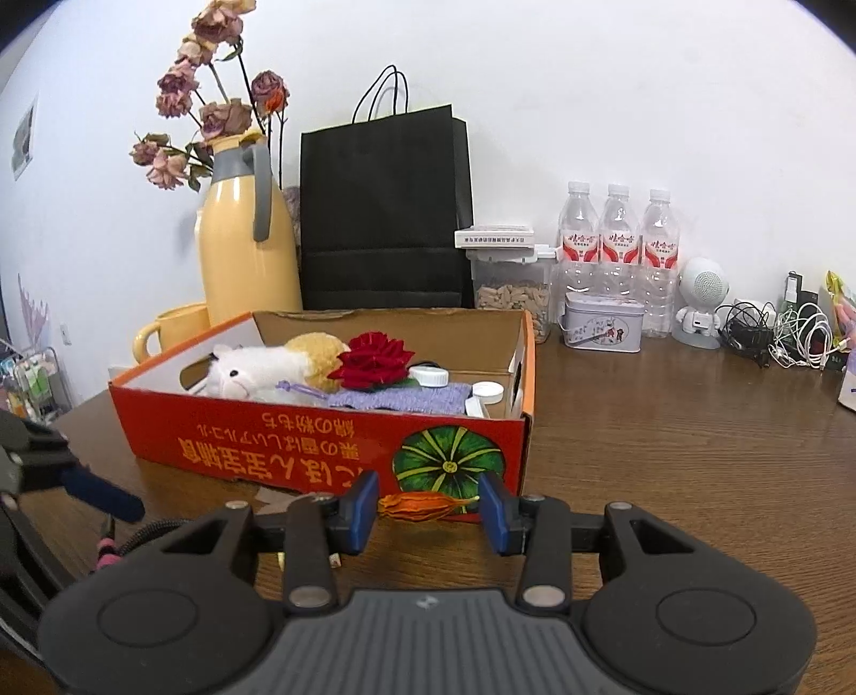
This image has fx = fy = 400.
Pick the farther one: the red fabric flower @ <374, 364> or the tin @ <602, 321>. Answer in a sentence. Of the red fabric flower @ <374, 364> and the tin @ <602, 321>, the more remote from the camera is the tin.
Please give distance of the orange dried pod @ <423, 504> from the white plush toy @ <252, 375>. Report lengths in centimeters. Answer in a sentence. Measured point to point, the orange dried pod @ <423, 504> and the white plush toy @ <252, 375> are 17.8 cm apart.
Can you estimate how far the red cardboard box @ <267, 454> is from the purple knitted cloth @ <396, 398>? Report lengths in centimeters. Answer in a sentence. Between the purple knitted cloth @ <396, 398> and the red cardboard box @ <267, 454>, the distance is 8.9 cm.
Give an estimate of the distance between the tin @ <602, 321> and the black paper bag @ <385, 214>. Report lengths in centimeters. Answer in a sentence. The straight-line distance between the tin @ <602, 321> and the black paper bag @ <385, 214> is 32.9 cm.
